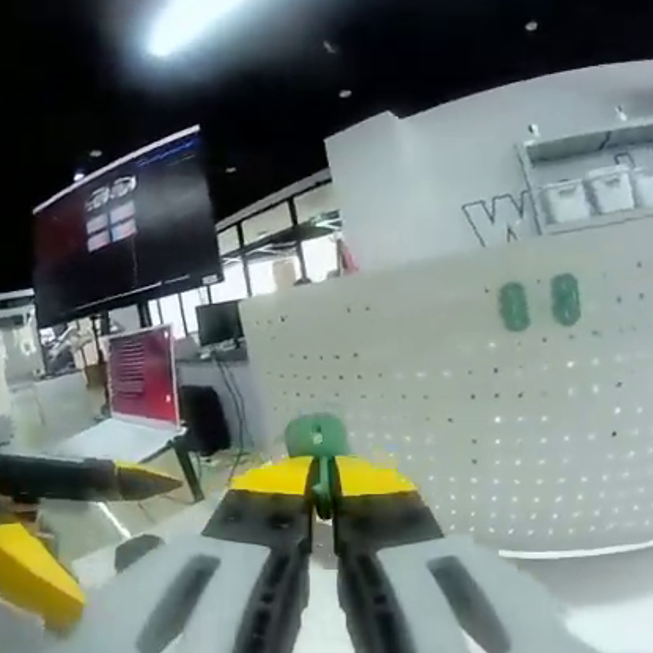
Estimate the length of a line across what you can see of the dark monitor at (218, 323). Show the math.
Physical size ≈ 34.2 cm
Opposite edges: (216, 304), (221, 342)
Apparent size = √((221 - 216)² + (342 - 304)²) = 38 px
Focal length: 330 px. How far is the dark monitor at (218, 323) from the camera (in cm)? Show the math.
Distance from the camera = focal length · physical size / apparent size = 330 · 34.2 / 38 = 297.0 cm
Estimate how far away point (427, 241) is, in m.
2.699
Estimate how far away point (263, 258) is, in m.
4.816
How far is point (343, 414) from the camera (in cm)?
40.0
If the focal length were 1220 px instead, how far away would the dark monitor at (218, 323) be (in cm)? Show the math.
Distance from the camera = focal length · physical size / apparent size = 1220 · 34.2 / 38 = 1098.0 cm
